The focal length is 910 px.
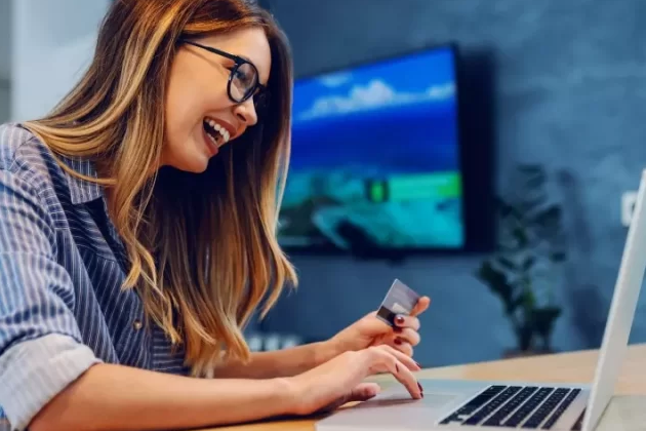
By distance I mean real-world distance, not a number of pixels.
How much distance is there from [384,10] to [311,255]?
1111mm

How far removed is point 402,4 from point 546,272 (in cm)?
128

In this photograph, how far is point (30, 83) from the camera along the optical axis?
5.24 meters

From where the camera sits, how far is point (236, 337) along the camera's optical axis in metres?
1.40

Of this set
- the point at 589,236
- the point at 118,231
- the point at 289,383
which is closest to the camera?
the point at 289,383

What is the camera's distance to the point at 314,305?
4.10 m

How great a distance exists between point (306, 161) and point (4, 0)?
132 inches

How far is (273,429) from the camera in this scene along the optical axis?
0.98 meters

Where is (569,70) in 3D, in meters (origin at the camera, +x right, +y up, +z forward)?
(0.81, 0.48, 3.00)

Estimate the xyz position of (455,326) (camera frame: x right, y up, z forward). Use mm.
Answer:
(493, -413, 3415)

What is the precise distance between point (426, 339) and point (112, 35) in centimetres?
248

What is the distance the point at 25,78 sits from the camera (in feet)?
17.1

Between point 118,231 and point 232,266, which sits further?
point 232,266

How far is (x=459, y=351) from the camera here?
340 centimetres

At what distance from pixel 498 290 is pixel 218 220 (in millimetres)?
1650

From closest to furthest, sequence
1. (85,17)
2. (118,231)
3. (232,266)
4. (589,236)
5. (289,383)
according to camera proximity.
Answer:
(289,383) → (118,231) → (232,266) → (589,236) → (85,17)

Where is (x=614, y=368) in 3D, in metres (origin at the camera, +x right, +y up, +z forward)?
(0.34, -0.18, 1.06)

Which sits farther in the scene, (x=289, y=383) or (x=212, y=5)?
(x=212, y=5)

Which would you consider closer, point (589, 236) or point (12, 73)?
point (589, 236)

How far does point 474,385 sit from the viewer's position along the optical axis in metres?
1.22

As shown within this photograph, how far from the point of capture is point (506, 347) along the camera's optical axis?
3.25m

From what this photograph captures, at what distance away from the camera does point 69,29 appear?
543 centimetres

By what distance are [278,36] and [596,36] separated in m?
1.77
